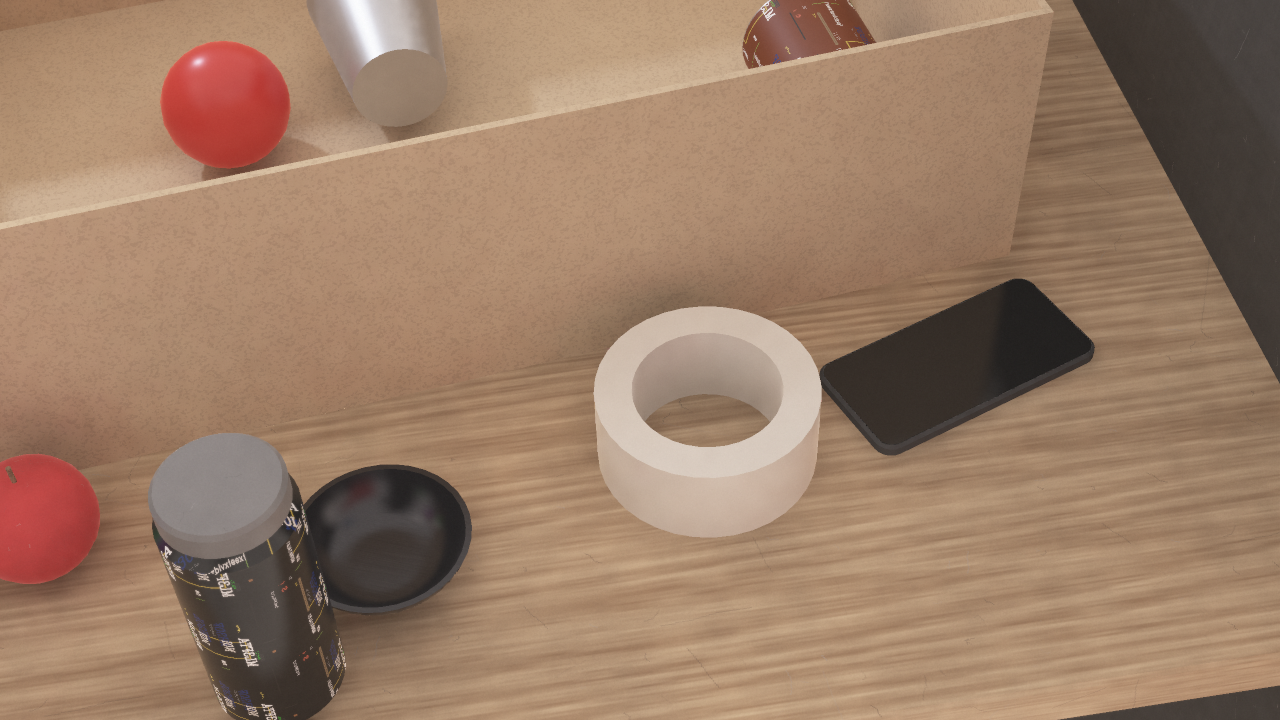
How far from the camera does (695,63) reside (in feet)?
3.658

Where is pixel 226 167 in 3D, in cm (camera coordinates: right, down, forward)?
(-24.8, -11.6, 104.2)

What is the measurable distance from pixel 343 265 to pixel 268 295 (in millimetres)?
40

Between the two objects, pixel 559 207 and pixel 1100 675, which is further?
pixel 559 207

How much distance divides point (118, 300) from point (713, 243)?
303 mm

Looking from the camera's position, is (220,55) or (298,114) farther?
(298,114)

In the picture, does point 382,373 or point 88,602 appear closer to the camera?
point 88,602

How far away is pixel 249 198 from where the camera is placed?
809 millimetres

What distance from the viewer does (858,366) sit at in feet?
3.049

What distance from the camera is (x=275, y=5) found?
1.168m

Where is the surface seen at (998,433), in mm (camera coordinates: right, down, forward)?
(187, 38, 907)

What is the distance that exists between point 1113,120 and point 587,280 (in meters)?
0.372

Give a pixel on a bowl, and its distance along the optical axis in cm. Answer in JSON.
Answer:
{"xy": [387, 537], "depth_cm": 86.7}

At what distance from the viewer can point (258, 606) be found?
0.725 meters

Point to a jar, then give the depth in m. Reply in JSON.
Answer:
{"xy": [247, 577], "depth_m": 0.709}

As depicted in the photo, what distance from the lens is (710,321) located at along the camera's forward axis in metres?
0.900

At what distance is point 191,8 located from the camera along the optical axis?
3.834 ft

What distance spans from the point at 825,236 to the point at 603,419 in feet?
0.569

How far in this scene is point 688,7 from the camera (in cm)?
115.5
